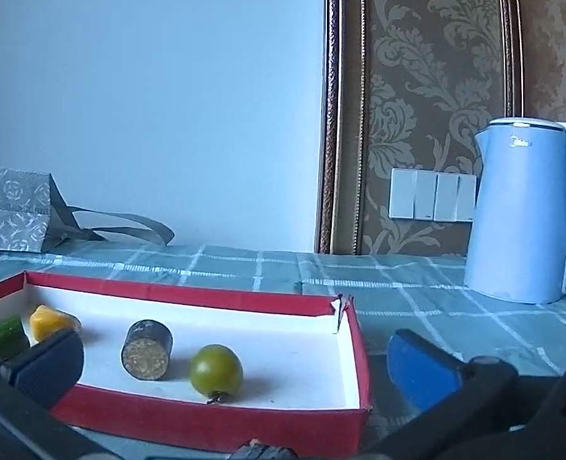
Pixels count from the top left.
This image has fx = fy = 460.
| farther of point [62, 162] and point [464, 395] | Point [62, 162] |
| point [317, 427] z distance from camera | 0.223 m |
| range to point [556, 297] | 0.532 m |
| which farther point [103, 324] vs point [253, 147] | Point [253, 147] |
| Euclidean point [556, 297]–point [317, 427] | 0.462 m |
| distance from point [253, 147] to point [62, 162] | 0.383 m |
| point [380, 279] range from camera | 0.613 m |
